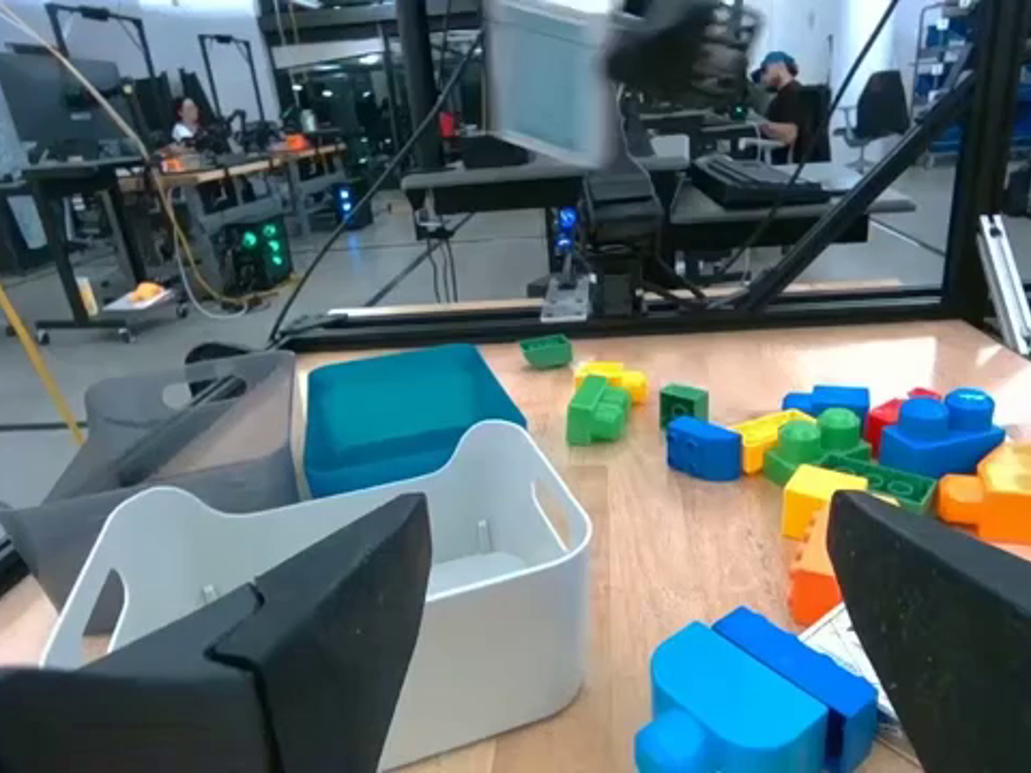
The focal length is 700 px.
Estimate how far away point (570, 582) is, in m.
0.266
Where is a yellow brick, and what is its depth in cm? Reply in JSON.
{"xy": [808, 490], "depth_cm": 38.1}
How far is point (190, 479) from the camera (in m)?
0.343
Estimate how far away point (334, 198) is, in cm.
397.1
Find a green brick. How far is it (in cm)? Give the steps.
Location: (909, 486)
Edge pixels: (821, 462), (931, 498)
Size in pixels = sqrt((931 - 821)**2 + (498 - 462)**2) = 116 px
Real size ~ 6.4 cm
Distance = focal length * real size / size in pixels = 700 * 6.4 / 116 = 38.6 cm
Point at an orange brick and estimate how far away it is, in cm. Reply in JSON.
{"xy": [1010, 501], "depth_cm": 36.5}
